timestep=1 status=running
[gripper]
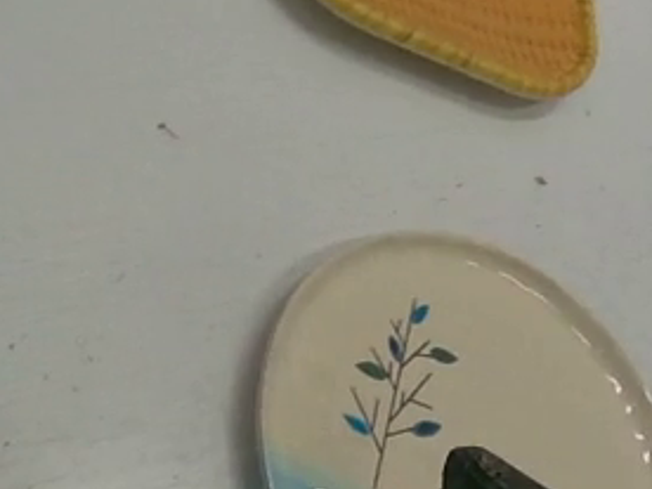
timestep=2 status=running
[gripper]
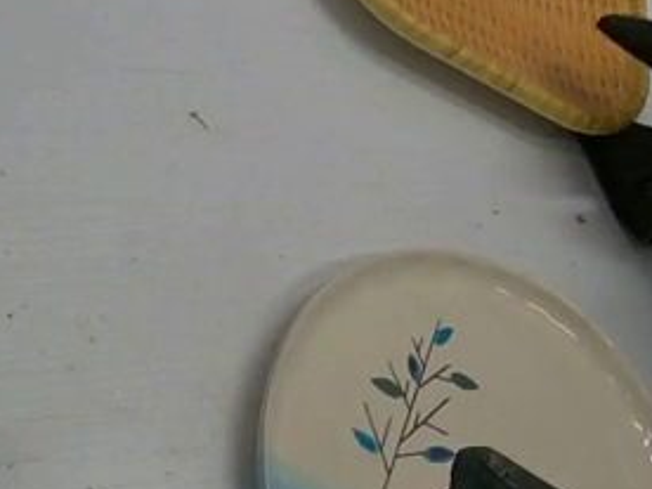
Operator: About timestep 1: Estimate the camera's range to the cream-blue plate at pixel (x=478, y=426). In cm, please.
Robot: That's 38.9 centimeters.
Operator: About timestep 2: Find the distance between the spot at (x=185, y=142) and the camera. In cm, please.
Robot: Approximately 37.3 centimeters.
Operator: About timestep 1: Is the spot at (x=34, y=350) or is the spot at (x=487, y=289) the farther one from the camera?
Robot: The spot at (x=487, y=289) is more distant.
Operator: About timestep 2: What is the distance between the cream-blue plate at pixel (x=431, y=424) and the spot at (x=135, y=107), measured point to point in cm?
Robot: 16.9 centimeters
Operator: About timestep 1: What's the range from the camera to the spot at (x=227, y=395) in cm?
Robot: Roughly 34.7 centimeters from the viewpoint.
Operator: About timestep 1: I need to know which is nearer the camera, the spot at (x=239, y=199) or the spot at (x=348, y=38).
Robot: It looks like the spot at (x=239, y=199) is nearer.
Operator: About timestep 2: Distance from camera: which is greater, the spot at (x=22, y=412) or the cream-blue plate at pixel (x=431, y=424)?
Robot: the cream-blue plate at pixel (x=431, y=424)
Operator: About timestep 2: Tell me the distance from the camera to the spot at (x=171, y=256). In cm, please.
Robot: It's about 34.3 centimeters away.
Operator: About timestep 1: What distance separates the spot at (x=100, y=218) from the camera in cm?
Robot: The spot at (x=100, y=218) sits about 35.8 centimeters away.
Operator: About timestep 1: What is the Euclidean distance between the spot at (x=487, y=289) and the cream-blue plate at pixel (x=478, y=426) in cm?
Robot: ~6.9 centimeters
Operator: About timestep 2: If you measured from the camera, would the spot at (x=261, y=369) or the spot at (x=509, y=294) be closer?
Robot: the spot at (x=261, y=369)
